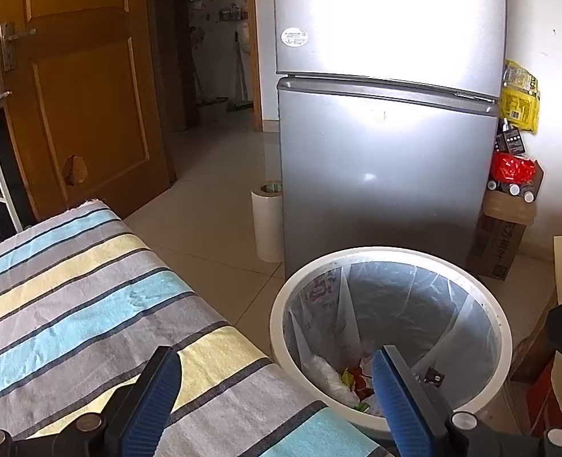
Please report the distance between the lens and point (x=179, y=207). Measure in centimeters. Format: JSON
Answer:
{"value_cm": 161.5}
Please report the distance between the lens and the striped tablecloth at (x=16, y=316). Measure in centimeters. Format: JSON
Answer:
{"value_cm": 27.3}
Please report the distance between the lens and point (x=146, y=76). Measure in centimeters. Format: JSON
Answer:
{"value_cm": 147.1}
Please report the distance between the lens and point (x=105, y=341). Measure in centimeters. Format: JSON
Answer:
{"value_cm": 24.9}
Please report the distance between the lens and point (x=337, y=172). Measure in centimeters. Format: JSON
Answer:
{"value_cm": 78.0}
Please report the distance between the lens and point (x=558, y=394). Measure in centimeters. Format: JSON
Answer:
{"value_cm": 40.3}
